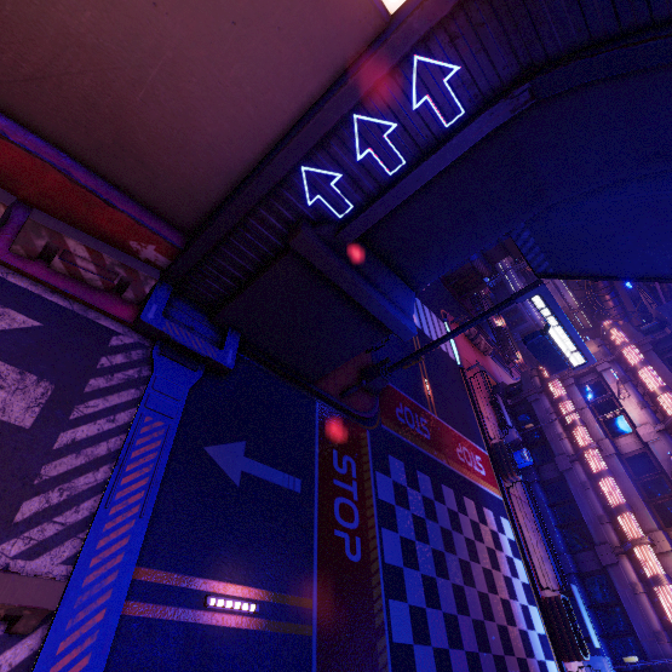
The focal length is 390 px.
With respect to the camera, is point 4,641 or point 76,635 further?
point 76,635

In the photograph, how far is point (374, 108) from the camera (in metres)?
7.28

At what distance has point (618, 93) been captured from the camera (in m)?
6.43

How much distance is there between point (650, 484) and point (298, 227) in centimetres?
2375

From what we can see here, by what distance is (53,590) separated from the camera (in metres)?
5.16

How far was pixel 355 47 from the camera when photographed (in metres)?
7.03

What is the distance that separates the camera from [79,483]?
21.9ft

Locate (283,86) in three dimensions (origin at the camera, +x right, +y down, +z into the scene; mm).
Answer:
(-993, -4833, 7456)

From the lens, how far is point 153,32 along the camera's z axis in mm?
6766

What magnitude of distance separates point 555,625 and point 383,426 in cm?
1191

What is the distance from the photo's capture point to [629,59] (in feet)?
17.9

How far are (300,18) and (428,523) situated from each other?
1484cm

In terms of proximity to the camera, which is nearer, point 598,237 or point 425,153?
point 425,153

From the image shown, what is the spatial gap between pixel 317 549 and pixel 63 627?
5.44 metres

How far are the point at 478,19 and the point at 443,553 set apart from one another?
1505cm

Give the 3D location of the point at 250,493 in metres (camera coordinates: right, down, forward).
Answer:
(-1.96, 3.62, 9.06)

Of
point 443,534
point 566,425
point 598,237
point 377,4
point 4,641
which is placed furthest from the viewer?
point 566,425

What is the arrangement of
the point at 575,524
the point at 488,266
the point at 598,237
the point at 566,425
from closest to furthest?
the point at 598,237 → the point at 575,524 → the point at 566,425 → the point at 488,266

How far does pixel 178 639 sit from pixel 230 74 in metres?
10.0

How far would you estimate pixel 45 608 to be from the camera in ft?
16.5

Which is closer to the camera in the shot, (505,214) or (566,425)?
(505,214)

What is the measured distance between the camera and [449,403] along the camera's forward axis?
21859 millimetres

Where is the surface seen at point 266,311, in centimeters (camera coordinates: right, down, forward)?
(-182, -65, 1037)
